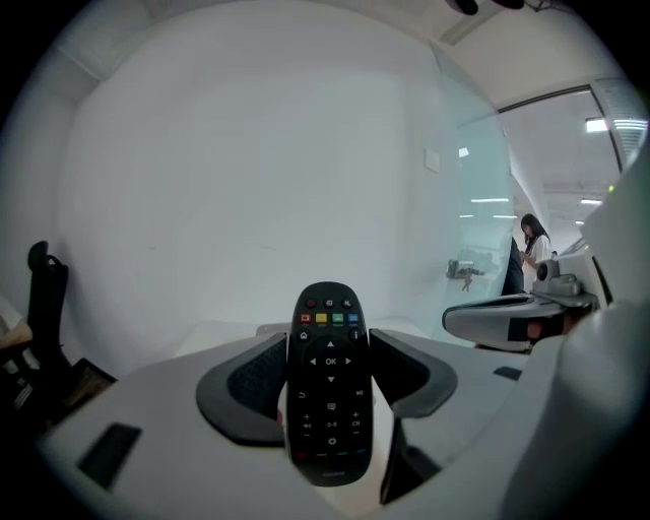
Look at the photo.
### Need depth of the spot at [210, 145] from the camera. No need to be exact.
13 inches

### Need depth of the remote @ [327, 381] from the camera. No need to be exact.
3 inches

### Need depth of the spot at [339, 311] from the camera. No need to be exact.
4 inches

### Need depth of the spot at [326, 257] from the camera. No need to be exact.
19 inches

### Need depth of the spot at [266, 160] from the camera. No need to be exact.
16 inches

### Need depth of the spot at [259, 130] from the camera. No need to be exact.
15 inches

